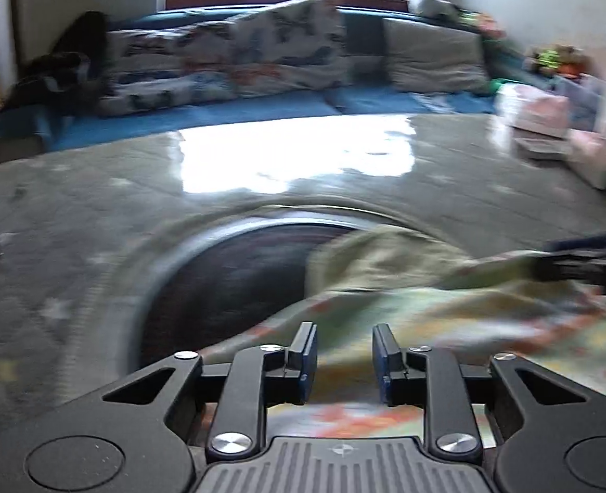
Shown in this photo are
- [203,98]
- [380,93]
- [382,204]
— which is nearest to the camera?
[382,204]

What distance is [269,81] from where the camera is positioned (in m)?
1.638

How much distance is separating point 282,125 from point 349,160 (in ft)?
0.415

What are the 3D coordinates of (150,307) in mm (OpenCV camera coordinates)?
(-107, 43, 254)

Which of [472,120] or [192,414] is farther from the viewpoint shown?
[472,120]

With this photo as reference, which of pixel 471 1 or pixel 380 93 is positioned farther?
pixel 471 1

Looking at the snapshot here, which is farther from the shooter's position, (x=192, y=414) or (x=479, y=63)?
(x=479, y=63)

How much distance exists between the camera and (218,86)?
1.547 metres

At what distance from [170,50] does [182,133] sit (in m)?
1.344

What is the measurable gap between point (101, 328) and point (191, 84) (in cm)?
150.4

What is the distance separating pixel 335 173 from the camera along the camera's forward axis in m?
0.404

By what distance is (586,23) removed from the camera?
4.634 feet

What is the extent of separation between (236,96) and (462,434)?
1.707m

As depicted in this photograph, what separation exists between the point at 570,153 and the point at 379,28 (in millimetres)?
1709

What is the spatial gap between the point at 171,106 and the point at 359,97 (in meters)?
0.831

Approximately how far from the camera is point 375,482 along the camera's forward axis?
0.050m

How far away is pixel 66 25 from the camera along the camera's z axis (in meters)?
1.448

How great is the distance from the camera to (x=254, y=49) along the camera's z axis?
1.626 m

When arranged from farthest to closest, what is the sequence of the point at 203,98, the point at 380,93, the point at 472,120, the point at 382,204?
the point at 380,93 → the point at 203,98 → the point at 472,120 → the point at 382,204

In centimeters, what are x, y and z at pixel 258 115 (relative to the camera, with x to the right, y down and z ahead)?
(-17.9, -50.1, 142.8)

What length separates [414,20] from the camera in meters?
1.841

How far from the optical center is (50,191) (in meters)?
0.367

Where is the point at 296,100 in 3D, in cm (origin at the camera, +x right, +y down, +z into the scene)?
(-3.6, -62.5, 158.3)
